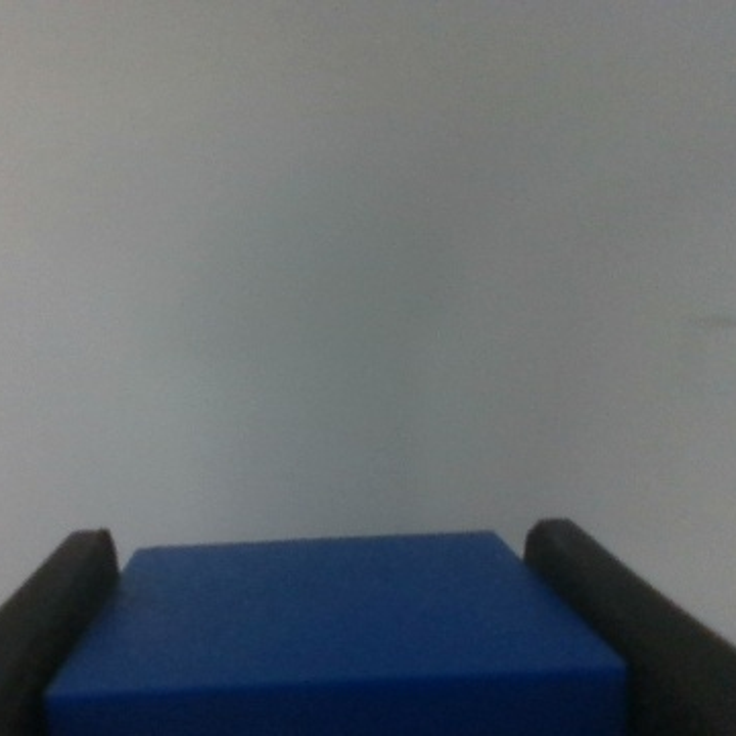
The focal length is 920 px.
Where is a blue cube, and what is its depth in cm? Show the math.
Pixel: (369, 634)
Edge pixels: (86, 633), (593, 633)
Apparent size = 593 - 86 = 507 px
True size ≈ 5.4 cm
Distance from the camera = focal length × true size / apparent size = 920 × 5.4 / 507 = 9.8 cm
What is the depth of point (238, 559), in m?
0.13
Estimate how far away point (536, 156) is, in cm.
16.5
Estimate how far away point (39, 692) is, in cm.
8.8
